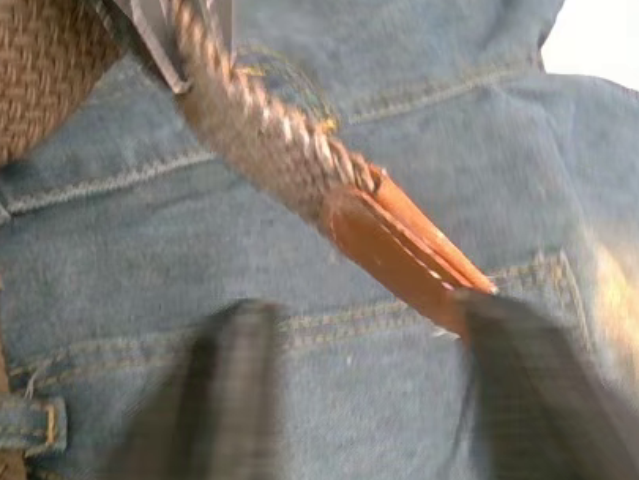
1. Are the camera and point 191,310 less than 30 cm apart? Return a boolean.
True
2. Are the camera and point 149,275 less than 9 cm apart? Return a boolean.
False
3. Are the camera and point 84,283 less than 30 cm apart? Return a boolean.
True
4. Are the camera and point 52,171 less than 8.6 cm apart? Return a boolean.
False
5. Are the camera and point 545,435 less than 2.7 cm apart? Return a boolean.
False
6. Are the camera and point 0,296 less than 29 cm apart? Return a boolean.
True
